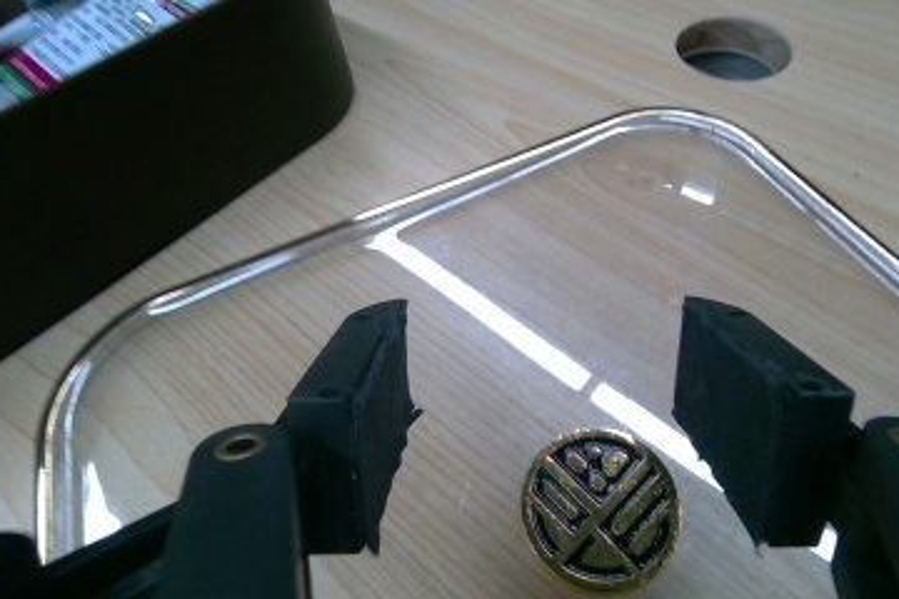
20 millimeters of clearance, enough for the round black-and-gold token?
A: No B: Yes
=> A
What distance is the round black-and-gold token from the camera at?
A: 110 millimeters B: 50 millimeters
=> A
